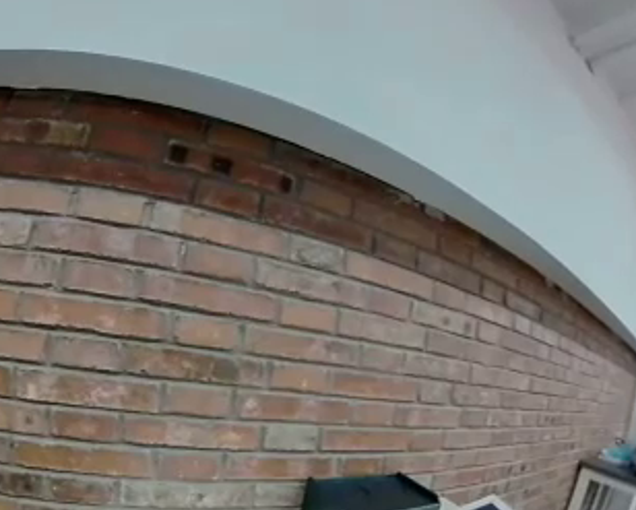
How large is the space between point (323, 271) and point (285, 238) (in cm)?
9.4

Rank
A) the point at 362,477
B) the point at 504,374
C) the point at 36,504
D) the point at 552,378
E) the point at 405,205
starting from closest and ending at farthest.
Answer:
the point at 36,504
the point at 362,477
the point at 405,205
the point at 504,374
the point at 552,378

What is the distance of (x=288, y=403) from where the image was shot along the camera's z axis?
51.9 centimetres

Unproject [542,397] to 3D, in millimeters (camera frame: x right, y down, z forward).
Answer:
(835, 452, 939)

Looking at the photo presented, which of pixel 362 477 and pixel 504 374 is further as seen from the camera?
pixel 504 374

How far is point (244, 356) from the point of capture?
503 millimetres

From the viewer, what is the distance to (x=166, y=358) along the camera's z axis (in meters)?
0.45

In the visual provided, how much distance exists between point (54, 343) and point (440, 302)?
794 mm

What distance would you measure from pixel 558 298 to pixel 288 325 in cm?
108.9

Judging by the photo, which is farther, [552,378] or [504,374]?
[552,378]

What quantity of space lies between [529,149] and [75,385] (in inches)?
43.69

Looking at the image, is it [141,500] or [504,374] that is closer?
[141,500]

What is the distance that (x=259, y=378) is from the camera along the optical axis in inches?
19.90

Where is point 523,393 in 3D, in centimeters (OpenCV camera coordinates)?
(69.8, 40.7, 87.8)

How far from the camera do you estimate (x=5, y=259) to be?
36.8 centimetres

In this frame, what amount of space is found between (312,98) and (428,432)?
0.74 m

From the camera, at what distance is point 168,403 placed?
16.83 inches

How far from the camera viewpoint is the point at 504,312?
86.5 centimetres

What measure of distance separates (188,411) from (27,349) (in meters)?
0.28

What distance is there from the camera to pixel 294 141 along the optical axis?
0.57 metres

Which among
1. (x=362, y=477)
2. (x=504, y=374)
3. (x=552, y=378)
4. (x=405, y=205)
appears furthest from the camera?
(x=552, y=378)

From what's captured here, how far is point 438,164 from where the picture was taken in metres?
0.59

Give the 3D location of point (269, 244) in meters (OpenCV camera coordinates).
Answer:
(-0.086, -0.020, 0.568)
